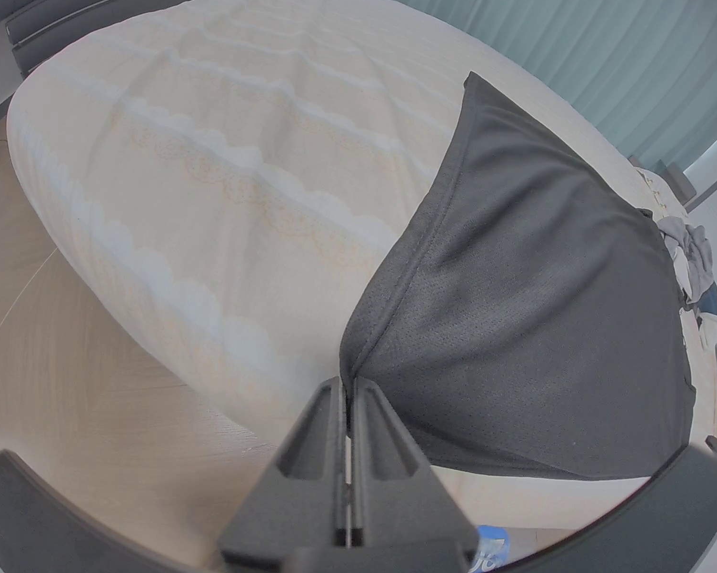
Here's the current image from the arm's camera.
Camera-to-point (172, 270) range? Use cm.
9.2 centimetres.
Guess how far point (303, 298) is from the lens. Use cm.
10.3 centimetres.
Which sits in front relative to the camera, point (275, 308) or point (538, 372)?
Point (275, 308).
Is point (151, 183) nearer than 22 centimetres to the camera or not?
Yes.
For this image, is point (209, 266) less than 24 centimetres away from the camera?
Yes.
